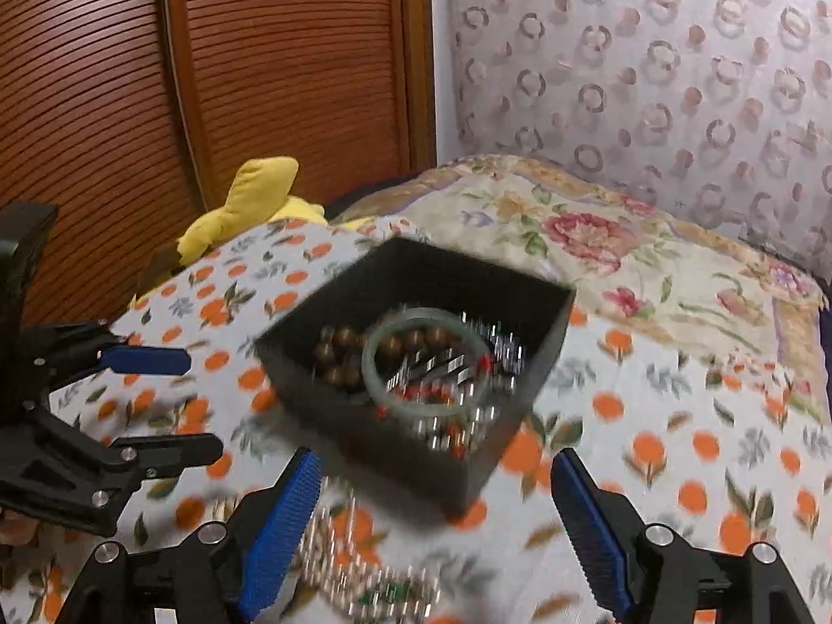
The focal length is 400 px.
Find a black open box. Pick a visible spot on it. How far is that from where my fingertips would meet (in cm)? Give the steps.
Where the fingertips would meet: pixel (438, 464), depth ≈ 12.9 cm
Black open box: pixel (374, 423), depth ≈ 15.7 cm
Ahead = object depth − fingertip depth = 15.7 − 12.9 = 2.8 cm
Right of the fingertips ≈ -2.6 cm
Down from the fingertips ≈ -0.9 cm
Straight-line distance = √(ahead² + right² + down²) = √(2.8² + (-2.6)² + (-0.9)²) = 3.9 cm
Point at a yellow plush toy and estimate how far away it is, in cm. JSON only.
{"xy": [246, 198], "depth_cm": 53.0}
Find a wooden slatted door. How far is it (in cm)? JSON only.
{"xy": [149, 83], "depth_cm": 49.8}
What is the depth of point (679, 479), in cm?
18.2
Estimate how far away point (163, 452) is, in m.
0.138
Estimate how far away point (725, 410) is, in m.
0.210
